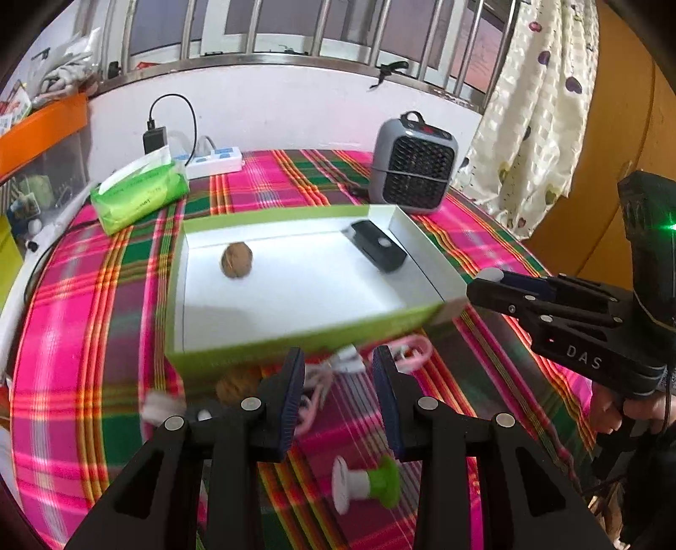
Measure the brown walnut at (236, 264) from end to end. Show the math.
Physical span ~ 3.1 cm
Opposite edges: (236, 242), (236, 279)
Span in pixels = 279 - 242 = 37 px
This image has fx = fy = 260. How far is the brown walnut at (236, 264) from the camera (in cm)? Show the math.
Distance from the camera = focal length * physical span / span in pixels = 260 * 3.1 / 37 = 21.8 cm
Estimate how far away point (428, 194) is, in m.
0.331
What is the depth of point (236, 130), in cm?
45.1
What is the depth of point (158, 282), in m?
0.202
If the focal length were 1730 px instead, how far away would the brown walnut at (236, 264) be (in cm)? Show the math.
Distance from the camera = focal length * physical span / span in pixels = 1730 * 3.1 / 37 = 144.9 cm
